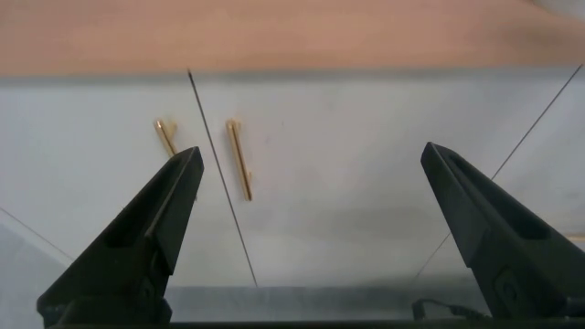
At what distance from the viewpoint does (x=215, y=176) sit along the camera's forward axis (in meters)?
0.418

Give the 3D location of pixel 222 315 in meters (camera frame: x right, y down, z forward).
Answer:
(-0.175, 0.370, 0.743)

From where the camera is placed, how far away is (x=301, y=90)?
306 millimetres

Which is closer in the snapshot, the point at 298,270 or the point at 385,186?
the point at 385,186

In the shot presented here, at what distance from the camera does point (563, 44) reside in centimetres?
28.0

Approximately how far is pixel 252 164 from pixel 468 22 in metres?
0.292

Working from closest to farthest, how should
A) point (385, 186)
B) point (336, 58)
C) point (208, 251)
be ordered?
1. point (336, 58)
2. point (385, 186)
3. point (208, 251)

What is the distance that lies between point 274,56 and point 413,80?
5.53 inches

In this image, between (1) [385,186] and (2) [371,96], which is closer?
(2) [371,96]

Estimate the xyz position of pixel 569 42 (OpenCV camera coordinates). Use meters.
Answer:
(0.264, -0.120, 0.280)

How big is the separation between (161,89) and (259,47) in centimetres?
11.4

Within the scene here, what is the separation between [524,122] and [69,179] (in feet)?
1.972

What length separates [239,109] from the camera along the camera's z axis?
0.327 meters

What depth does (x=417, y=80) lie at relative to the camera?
29.7 cm

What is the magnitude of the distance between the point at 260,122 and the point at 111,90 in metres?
0.159

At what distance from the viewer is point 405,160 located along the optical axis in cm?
39.4

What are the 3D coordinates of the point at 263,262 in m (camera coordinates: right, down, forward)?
(-0.062, 0.204, 0.645)

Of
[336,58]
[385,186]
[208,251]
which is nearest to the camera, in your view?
[336,58]

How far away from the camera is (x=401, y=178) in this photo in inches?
16.67

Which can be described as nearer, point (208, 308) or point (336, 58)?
point (336, 58)

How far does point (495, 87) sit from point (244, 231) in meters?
0.428

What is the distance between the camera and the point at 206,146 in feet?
1.227

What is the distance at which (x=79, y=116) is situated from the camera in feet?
1.092
